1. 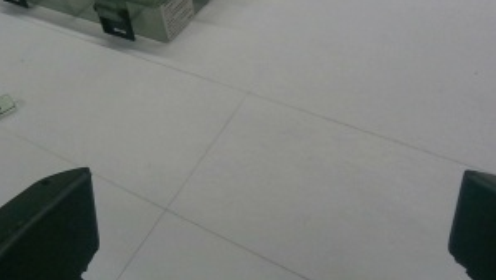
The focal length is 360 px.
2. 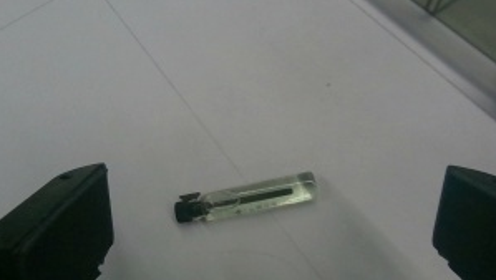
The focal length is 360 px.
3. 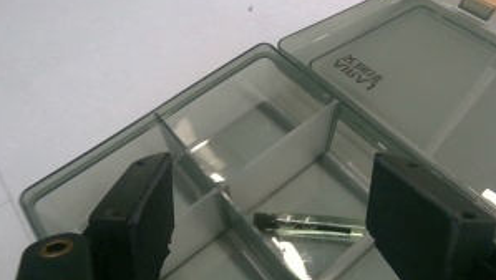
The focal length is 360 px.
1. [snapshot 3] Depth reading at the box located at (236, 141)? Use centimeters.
19.5cm
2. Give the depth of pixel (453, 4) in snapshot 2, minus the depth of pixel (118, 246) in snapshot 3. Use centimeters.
8.5cm
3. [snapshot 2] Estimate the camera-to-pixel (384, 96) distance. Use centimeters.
15.1cm
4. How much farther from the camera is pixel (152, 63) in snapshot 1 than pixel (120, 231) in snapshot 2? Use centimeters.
12.2cm
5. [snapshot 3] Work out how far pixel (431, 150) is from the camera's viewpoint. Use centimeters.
18.7cm
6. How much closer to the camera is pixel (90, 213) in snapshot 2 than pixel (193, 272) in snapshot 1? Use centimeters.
8.8cm
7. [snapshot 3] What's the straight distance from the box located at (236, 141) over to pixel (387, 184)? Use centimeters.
11.6cm
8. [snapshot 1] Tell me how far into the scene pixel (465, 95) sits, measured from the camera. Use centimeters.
22.5cm
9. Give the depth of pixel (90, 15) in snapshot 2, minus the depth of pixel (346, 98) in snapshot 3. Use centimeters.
2.7cm
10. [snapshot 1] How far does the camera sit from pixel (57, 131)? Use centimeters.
22.4cm
